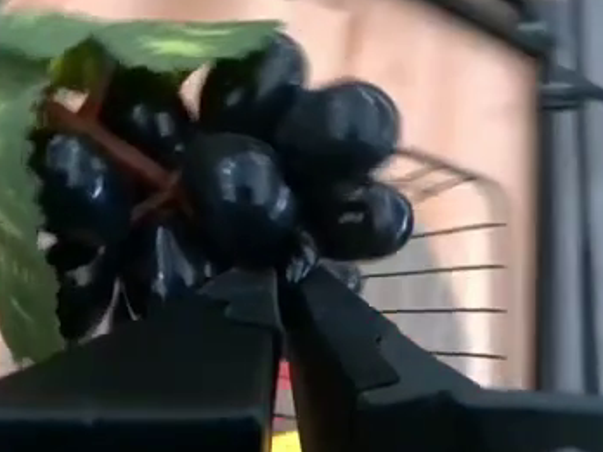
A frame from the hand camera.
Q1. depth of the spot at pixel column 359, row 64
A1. 52.8 centimetres

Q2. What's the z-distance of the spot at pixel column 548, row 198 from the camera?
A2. 59.2 centimetres

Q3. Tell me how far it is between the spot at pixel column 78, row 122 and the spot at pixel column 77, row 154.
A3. 1.0 centimetres

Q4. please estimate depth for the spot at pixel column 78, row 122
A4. 11.3 centimetres

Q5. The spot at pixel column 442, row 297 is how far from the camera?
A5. 51.4 centimetres

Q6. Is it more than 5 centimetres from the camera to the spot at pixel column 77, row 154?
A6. yes

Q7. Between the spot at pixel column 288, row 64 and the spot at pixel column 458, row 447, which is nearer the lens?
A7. the spot at pixel column 458, row 447

